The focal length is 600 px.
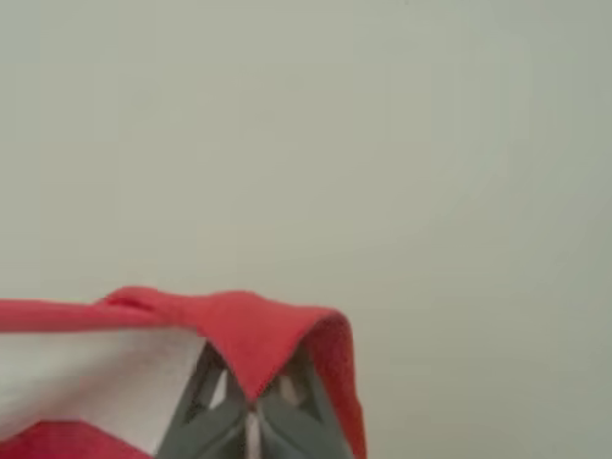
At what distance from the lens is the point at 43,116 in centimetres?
42.7

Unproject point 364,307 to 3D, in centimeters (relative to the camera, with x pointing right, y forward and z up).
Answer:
(4.3, 43.6, -5.7)

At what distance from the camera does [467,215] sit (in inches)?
16.46

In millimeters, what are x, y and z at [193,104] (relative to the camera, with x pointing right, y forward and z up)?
(-77, 419, 84)

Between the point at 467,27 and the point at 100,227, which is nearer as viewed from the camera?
the point at 467,27

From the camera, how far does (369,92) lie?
1.340 feet

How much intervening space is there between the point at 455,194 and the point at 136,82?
22.9 cm

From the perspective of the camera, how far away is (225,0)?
0.402 metres

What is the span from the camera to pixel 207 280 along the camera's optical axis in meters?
0.444

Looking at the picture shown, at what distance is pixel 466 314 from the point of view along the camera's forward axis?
0.430m

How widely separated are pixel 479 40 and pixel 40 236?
33.8cm

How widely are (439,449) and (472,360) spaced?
7.7 cm

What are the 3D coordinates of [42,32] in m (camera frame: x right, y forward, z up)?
(-0.179, 0.416, 0.133)

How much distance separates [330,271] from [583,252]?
0.172 meters

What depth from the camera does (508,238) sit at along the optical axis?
0.418m

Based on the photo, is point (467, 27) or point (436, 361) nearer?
point (467, 27)

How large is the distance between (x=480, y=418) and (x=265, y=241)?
8.22 inches

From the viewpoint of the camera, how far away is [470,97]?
15.88 inches

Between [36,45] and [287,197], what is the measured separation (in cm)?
20.0

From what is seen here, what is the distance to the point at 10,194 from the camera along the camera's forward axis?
0.444 m
